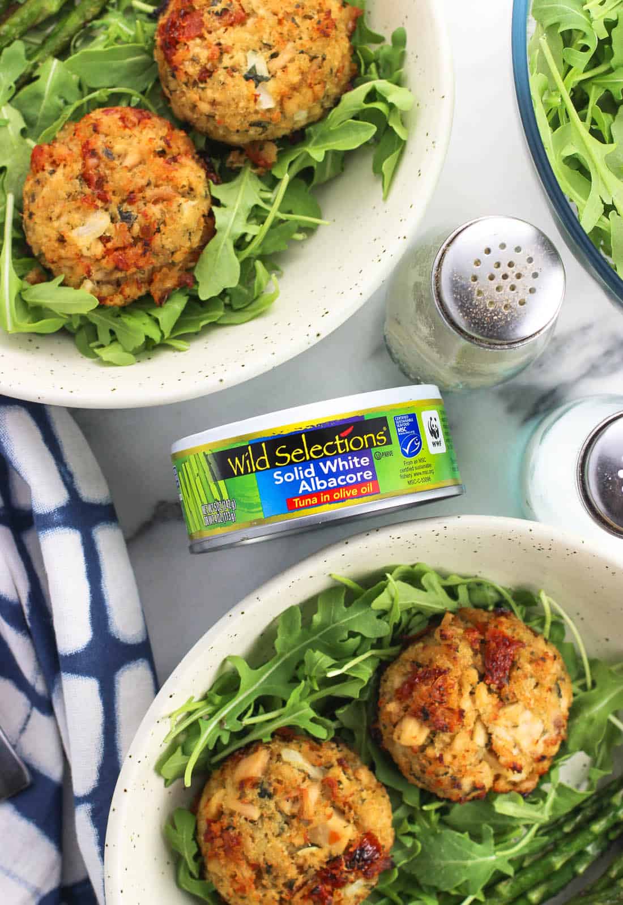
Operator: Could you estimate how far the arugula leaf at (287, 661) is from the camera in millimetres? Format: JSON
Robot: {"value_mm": 381}
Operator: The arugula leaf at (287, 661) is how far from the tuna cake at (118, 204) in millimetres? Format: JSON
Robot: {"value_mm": 147}
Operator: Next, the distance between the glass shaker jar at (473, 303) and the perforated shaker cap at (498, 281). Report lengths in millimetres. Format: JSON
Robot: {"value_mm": 10}
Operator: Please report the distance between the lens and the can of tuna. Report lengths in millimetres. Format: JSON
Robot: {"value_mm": 361}
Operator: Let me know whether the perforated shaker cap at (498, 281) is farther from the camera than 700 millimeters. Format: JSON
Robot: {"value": false}
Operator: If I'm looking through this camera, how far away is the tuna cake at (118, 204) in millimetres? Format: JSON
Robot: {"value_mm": 369}
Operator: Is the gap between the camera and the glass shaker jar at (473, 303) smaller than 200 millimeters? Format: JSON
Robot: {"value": false}
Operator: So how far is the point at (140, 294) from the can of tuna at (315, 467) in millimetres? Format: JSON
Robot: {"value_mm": 78}
